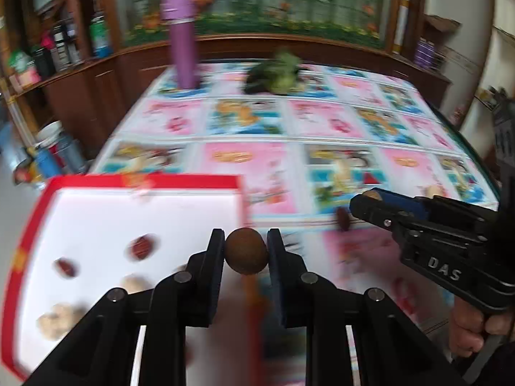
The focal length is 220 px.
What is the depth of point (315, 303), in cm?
6.4
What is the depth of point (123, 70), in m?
1.14
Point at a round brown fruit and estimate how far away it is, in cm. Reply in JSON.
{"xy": [245, 250], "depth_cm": 10.4}
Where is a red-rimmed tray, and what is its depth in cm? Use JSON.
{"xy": [138, 181], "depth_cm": 22.6}
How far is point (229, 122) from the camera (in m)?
0.36
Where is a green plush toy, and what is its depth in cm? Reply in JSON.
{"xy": [277, 74], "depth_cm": 39.8}
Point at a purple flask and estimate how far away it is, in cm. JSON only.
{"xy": [182, 43], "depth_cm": 39.8}
